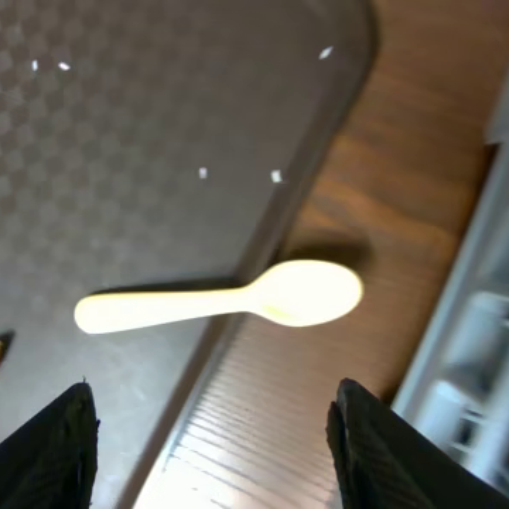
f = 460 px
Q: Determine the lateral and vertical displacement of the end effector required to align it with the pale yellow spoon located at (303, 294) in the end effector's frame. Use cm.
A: 5.1 cm to the right, 5.3 cm down.
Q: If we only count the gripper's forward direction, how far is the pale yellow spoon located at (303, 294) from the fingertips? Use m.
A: Roughly 0.145 m.
